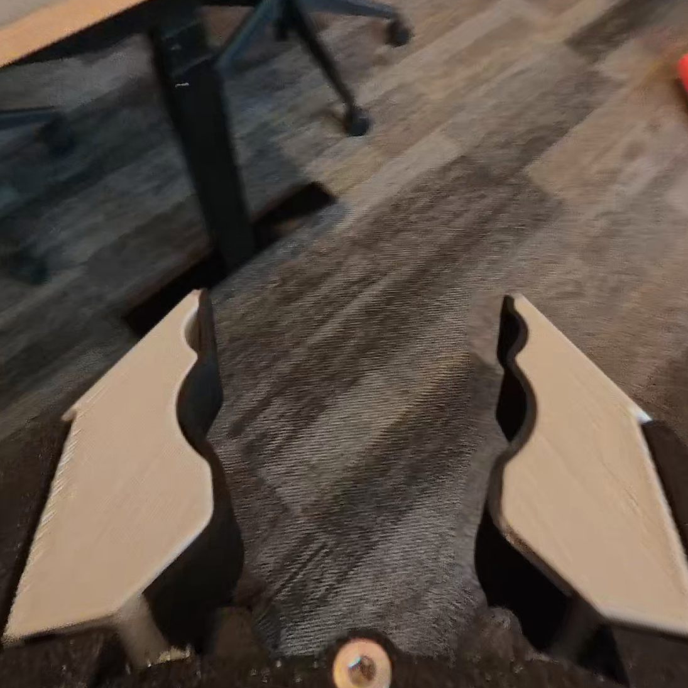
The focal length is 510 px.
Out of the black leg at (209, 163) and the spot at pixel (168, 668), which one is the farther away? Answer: The black leg at (209, 163)
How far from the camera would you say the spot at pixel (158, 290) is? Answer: 113.3 cm
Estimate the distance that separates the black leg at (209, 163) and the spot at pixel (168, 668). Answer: 93.0 cm
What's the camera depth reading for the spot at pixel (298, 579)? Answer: 91.7 cm
